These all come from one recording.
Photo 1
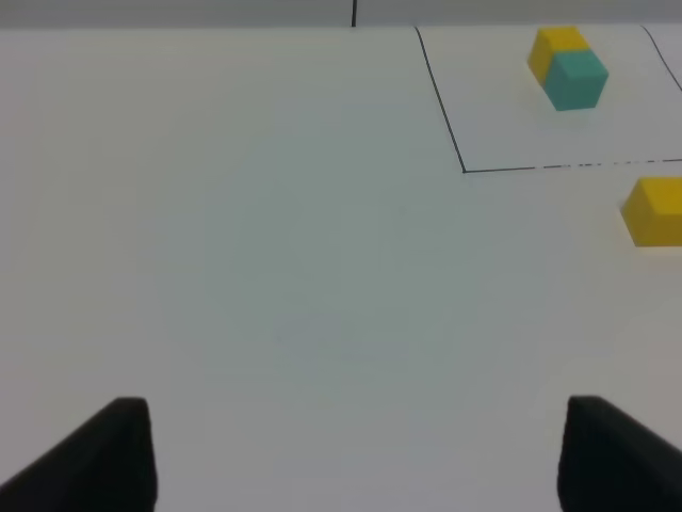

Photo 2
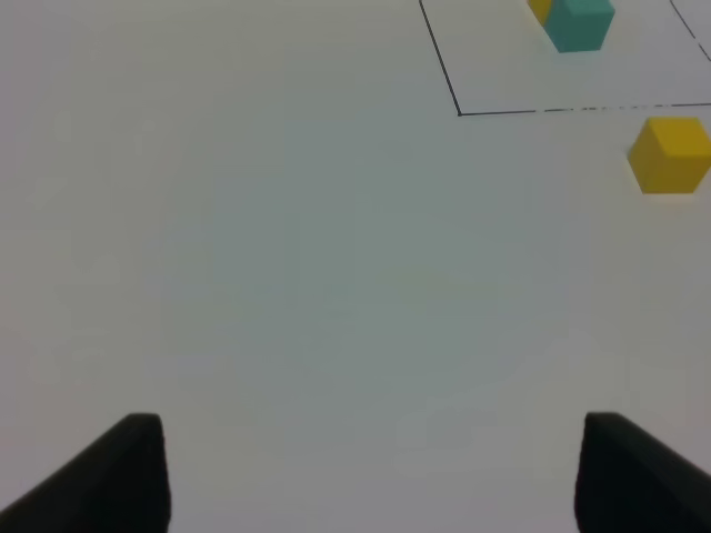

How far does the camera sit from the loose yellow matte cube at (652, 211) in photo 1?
495mm
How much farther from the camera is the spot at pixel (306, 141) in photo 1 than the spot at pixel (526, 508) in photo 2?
233mm
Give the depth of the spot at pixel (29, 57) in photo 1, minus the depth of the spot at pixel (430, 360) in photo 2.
248mm
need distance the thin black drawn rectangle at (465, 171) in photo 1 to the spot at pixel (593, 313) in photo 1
165mm
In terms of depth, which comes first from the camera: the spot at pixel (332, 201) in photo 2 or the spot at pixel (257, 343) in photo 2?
the spot at pixel (257, 343) in photo 2
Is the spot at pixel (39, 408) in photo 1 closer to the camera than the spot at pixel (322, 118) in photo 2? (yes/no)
yes
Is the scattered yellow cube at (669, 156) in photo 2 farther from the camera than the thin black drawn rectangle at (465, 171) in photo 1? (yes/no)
no
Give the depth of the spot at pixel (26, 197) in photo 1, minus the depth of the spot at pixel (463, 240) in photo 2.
71mm
